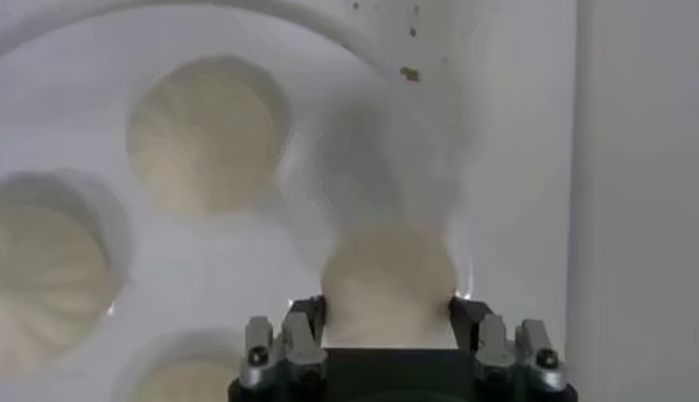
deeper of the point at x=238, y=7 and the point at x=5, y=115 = the point at x=238, y=7
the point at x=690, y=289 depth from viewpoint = 37.1 centimetres
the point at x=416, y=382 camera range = 14.7 centimetres
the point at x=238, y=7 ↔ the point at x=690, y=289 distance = 42.6 centimetres
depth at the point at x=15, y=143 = 22.1 centimetres
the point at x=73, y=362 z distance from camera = 23.7 centimetres
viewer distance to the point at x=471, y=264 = 31.0 centimetres
